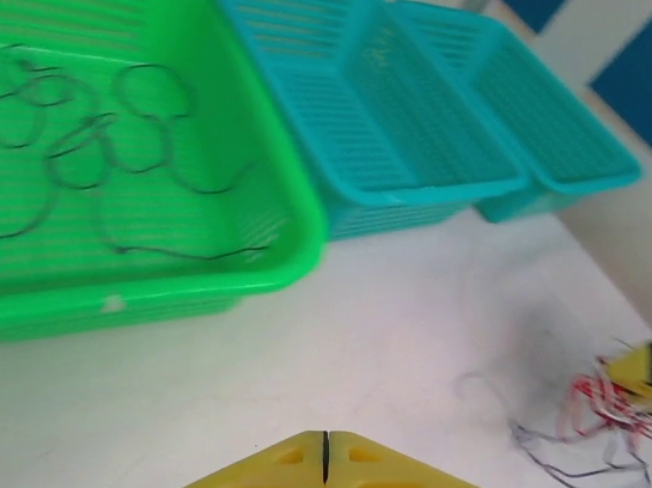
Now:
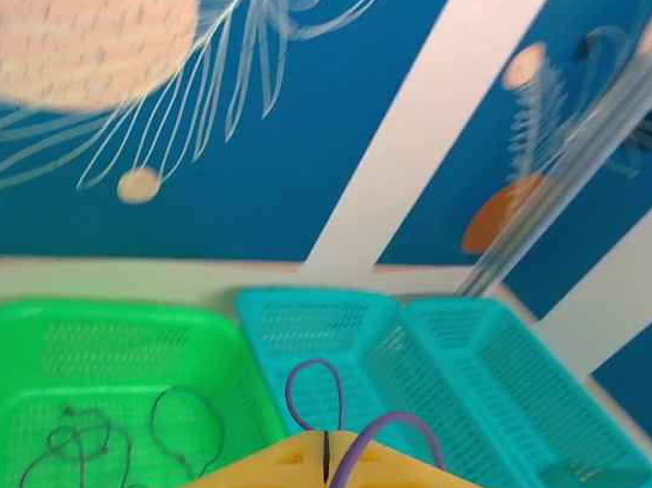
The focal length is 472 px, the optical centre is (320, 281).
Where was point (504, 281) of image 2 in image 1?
[505, 1]
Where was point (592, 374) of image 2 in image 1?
[589, 84]
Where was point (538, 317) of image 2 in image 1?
[536, 31]
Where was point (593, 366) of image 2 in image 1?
[590, 76]
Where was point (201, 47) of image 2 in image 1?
out of view
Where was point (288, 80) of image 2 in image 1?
out of view
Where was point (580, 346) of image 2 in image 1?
[581, 55]
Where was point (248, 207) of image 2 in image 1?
out of view
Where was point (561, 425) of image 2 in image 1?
[553, 143]
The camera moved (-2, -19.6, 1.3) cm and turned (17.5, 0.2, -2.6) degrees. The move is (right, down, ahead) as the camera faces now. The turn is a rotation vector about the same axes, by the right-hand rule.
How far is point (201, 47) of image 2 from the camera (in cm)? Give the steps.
Match in image 1: out of view, so can't triangulate
Depth by eye ≈ 35.9 cm
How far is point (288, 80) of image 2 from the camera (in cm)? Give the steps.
Match in image 1: out of view, so can't triangulate
Depth by eye ≈ 41.3 cm
